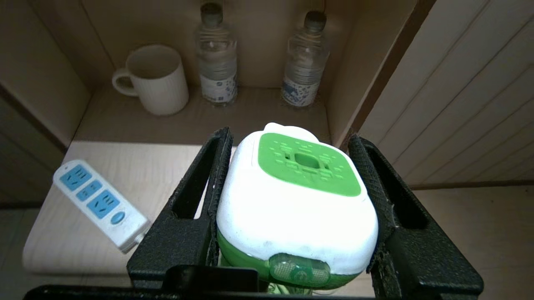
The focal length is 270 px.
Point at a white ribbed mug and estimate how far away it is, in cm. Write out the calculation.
Location: (152, 70)
Edge pixels: (141, 101), (175, 50)
Span in the image = sqrt((175 - 141)^2 + (101 - 50)^2) = 61 px
Physical span: about 11.0 cm
Depth = focal length * physical span / span in the image = 270 * 11.0 / 61 = 48.7 cm
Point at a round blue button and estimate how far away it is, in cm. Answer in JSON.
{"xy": [117, 217], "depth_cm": 38.3}
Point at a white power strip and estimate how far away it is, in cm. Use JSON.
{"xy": [99, 200], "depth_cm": 39.8}
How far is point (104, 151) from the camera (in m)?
0.457
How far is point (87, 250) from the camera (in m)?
0.374
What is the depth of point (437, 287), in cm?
6.2
